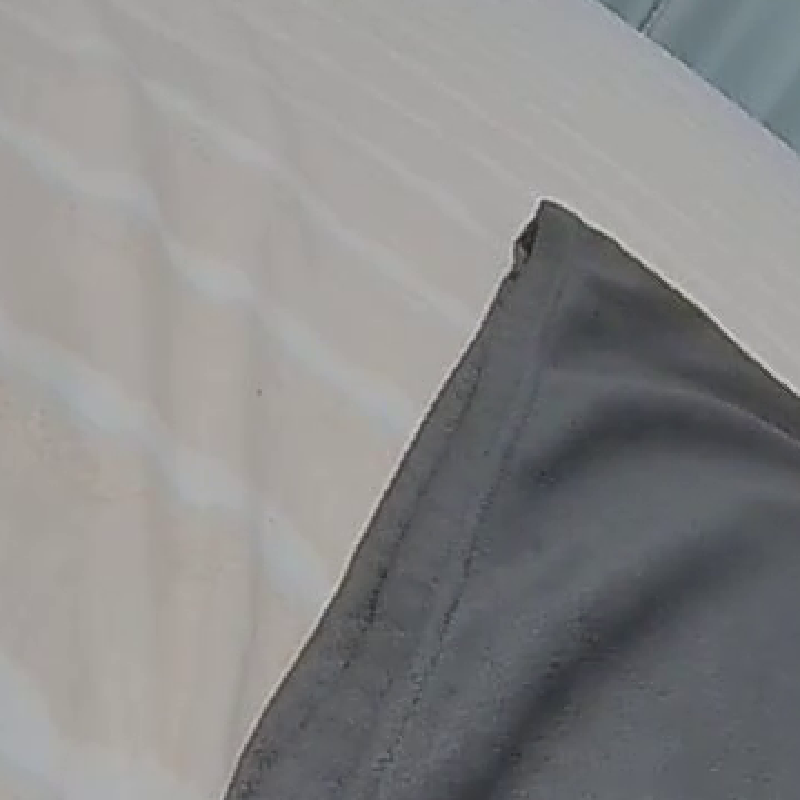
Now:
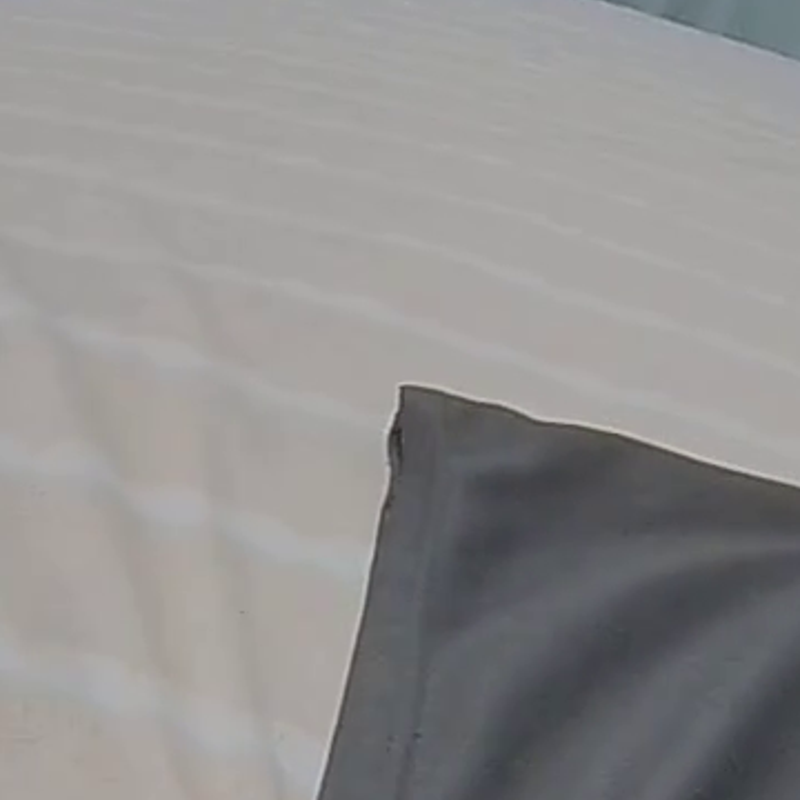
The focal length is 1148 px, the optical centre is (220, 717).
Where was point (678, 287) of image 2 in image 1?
[736, 322]
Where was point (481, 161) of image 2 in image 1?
[578, 143]
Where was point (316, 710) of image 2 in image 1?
[313, 509]
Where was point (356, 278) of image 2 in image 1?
[441, 174]
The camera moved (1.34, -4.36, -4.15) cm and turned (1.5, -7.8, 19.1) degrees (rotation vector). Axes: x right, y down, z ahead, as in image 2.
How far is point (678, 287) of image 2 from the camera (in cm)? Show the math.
Same point in image 1: (736, 322)
Lens distortion: too large to triangulate
Estimated depth ≈ 48.9 cm
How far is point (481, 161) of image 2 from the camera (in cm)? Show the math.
Same point in image 1: (578, 143)
Lens distortion: too large to triangulate
Estimated depth ≈ 58.1 cm
